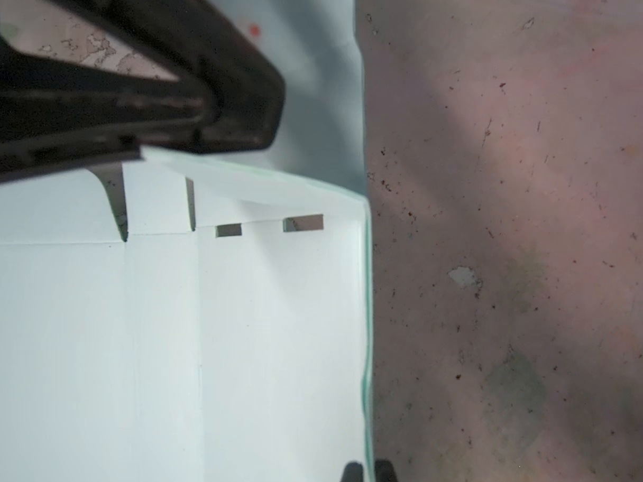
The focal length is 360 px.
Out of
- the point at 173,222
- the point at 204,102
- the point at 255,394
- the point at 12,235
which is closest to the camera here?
the point at 204,102

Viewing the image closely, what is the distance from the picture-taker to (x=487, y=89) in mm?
196

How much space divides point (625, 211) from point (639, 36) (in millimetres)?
92

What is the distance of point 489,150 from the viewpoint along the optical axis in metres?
0.189

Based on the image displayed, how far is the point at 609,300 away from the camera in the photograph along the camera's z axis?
0.532 ft

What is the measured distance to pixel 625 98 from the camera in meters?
0.180

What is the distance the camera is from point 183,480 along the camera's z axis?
0.163 m

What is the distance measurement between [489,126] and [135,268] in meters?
0.193

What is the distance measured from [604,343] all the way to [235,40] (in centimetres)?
19.6

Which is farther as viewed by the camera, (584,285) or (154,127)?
(584,285)

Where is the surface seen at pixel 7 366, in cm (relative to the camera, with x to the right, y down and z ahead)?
(-15.9, 6.1, 19.8)

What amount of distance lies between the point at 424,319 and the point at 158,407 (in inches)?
5.27

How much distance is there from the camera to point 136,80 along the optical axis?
84mm

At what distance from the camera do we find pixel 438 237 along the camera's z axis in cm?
18.6

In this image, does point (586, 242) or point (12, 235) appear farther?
point (12, 235)

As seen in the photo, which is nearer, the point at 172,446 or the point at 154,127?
the point at 154,127

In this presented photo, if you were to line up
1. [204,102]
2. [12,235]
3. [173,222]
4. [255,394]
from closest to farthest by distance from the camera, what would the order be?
[204,102]
[255,394]
[173,222]
[12,235]

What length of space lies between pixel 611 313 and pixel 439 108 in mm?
134

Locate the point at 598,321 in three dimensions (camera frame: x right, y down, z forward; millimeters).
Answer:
(139, 37, 161)

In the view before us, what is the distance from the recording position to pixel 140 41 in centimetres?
6.6

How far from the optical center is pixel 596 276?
6.52 inches

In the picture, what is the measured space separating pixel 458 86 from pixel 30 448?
28.6cm

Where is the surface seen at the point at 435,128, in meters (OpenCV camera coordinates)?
(0.064, -0.058, 0.197)
